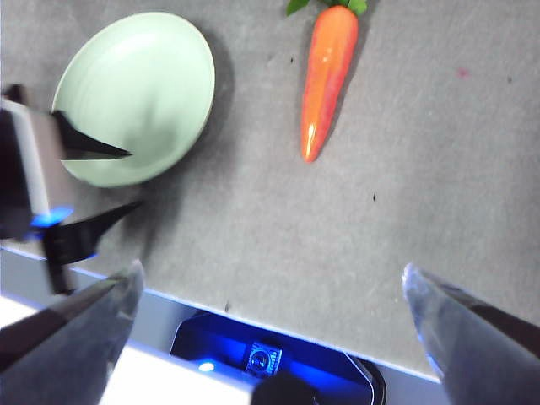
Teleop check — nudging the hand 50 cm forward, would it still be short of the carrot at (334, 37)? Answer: no
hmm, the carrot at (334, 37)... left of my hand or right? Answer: My answer: right.
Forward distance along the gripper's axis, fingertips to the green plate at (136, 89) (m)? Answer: That'd be 0.332 m.
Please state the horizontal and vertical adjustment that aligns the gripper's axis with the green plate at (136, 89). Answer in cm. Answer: It's 15.7 cm left and 3.5 cm up.
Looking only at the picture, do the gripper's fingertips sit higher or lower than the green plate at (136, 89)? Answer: In the picture, the gripper's fingertips appear lower than the green plate at (136, 89).
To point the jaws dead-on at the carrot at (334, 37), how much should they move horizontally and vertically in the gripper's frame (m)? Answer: Move 0.052 m right and 0.085 m up.
